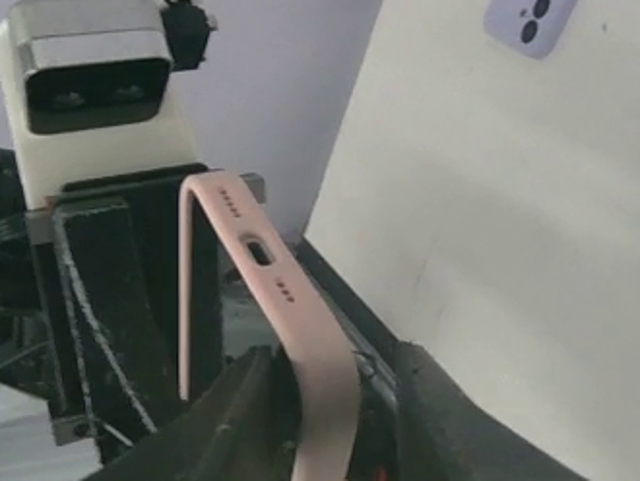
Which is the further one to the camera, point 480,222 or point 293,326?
point 480,222

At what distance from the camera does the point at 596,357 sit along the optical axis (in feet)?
1.42

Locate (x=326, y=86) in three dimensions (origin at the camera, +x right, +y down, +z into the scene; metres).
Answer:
(0.008, -0.168, 0.834)

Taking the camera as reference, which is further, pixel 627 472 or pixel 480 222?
pixel 480 222

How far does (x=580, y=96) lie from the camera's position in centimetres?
47.6

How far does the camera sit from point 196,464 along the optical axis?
8.7 cm

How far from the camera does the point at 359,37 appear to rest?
0.82m

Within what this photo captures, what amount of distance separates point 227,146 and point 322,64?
0.13 metres

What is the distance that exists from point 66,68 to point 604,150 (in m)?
0.34

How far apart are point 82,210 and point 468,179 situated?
1.248ft

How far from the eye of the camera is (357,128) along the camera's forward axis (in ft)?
2.37

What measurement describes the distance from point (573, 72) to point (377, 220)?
23.4 cm

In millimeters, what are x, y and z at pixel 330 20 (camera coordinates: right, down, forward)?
(12, -230, 803)

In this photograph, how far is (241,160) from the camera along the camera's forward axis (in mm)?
835

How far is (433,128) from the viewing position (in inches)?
24.16

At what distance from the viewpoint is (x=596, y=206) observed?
1.477 ft

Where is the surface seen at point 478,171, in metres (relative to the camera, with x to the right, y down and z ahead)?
(0.116, -0.050, 0.555)

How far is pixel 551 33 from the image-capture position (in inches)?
19.71

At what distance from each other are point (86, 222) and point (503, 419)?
0.35m

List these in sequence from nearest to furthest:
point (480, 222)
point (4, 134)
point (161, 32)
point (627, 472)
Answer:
1. point (161, 32)
2. point (627, 472)
3. point (480, 222)
4. point (4, 134)

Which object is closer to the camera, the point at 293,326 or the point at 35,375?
the point at 293,326

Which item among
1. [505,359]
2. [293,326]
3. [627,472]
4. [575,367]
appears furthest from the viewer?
[505,359]

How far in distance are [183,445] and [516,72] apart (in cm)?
48.7
